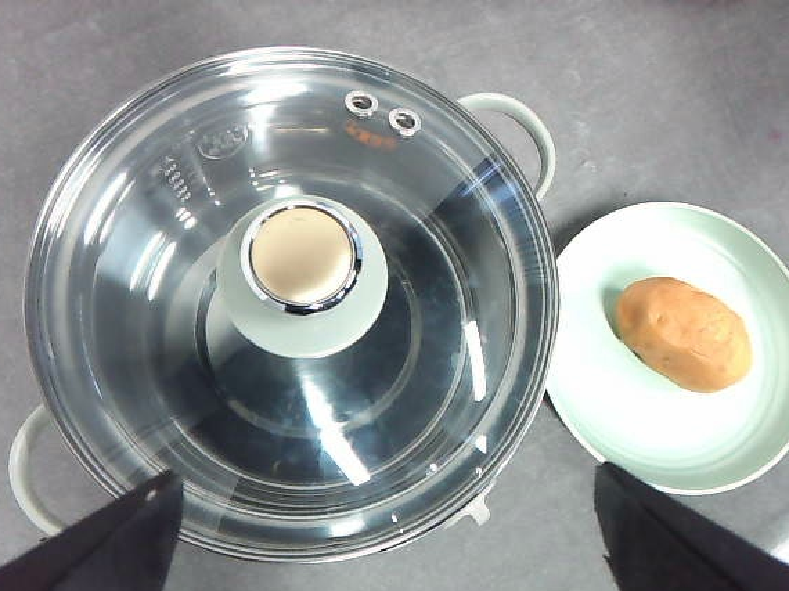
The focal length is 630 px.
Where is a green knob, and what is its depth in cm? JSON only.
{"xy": [299, 274], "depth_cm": 23.7}
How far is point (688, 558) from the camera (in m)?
0.092
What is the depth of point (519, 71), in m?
0.490
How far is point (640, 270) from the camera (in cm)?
47.0
